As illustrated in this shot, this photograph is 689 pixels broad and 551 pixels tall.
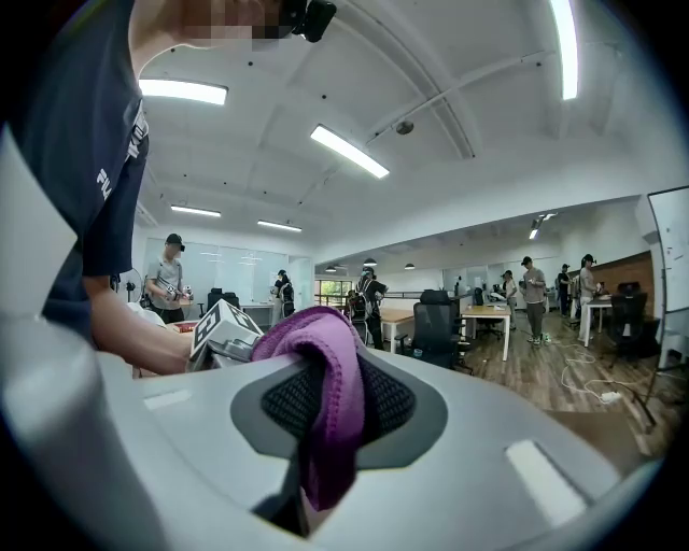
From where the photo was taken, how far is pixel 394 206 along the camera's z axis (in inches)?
135.93

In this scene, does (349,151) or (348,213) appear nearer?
(349,151)

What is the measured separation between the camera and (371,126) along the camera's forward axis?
209.1cm

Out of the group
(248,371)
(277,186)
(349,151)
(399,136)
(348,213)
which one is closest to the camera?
(248,371)

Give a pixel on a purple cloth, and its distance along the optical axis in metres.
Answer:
(343, 395), 0.077 metres

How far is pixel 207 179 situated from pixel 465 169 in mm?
5491

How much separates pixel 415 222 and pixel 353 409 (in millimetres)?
3455

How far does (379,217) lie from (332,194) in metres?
1.42

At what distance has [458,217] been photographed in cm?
238.4

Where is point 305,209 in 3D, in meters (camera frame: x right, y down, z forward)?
(-1.234, -1.845, 4.789)

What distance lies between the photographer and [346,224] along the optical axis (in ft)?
15.65

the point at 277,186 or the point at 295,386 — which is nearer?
the point at 295,386

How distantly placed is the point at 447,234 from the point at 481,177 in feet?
3.85

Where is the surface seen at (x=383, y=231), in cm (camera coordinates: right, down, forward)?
(90.3, -86.6, 369.6)

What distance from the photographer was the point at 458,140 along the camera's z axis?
187.1 cm

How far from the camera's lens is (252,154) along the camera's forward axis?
2584 mm

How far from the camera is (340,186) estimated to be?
3790mm

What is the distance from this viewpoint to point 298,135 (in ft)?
7.59
